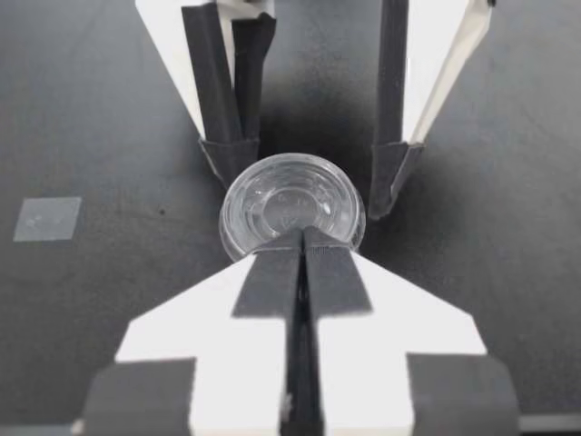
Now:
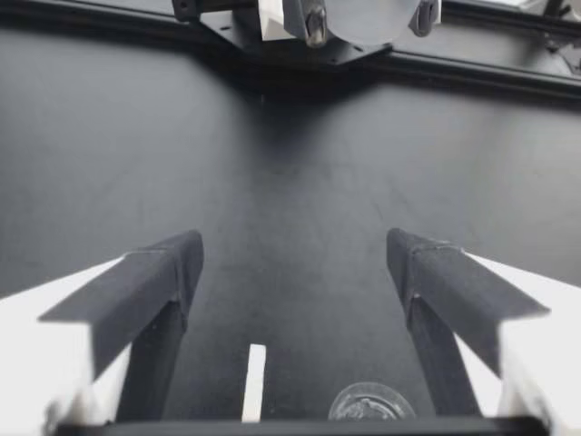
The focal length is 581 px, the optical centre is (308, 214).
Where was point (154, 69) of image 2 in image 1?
out of view
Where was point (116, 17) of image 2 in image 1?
out of view
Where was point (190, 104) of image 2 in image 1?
out of view
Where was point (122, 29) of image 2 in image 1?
out of view
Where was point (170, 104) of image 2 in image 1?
out of view
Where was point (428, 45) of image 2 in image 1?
out of view
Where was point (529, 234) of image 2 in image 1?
out of view
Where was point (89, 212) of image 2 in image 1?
[67, 64]
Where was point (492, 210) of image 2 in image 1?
out of view
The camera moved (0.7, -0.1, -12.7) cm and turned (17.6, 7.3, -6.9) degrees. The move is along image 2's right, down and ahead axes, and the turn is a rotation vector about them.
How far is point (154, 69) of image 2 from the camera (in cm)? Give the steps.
Match in image 1: out of view, so can't triangulate
Depth ≈ 51.8 cm
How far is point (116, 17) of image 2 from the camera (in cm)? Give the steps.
Match in image 1: out of view, so can't triangulate
Depth ≈ 54.6 cm
